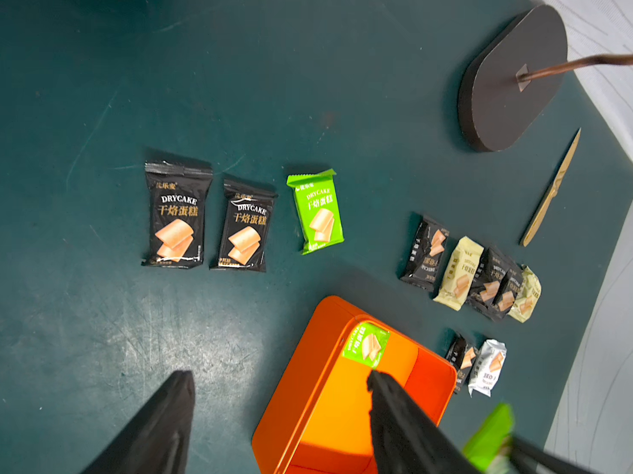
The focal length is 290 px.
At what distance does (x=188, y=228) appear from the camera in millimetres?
224

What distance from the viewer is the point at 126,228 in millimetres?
215

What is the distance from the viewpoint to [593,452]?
0.627 m

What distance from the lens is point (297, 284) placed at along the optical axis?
11.89 inches

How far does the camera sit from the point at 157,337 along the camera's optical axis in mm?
239

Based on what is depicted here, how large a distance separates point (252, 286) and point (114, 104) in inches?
7.20

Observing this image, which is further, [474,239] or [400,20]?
[474,239]

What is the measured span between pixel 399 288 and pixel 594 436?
1.901 feet

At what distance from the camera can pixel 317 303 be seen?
31.8 centimetres

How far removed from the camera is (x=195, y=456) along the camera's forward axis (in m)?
0.274

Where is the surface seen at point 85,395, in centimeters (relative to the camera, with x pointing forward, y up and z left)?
(21.8, -12.2, 18.9)

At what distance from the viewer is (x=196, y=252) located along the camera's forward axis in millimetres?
230

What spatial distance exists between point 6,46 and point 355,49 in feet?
0.923

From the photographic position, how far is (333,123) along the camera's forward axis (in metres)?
0.294

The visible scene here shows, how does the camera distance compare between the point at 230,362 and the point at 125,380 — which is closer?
the point at 125,380

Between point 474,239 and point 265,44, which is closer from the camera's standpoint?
point 265,44

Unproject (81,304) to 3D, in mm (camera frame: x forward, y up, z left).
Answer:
(206, -50, 185)

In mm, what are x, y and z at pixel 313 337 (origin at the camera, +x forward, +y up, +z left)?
(300, -96, 5)

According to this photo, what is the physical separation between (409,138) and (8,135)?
36.4cm

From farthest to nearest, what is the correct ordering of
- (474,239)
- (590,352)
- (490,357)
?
1. (590,352)
2. (490,357)
3. (474,239)

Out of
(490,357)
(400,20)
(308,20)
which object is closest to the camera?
(308,20)

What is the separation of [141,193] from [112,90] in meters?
0.074
